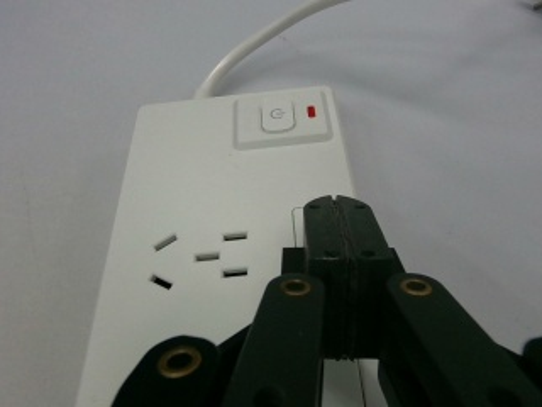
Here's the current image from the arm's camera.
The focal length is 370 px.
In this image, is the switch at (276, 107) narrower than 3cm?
Yes.
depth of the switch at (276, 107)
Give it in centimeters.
It's about 14.9cm away.
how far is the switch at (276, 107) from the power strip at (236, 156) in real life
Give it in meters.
0.028m
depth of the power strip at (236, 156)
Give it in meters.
Estimated at 0.139m.
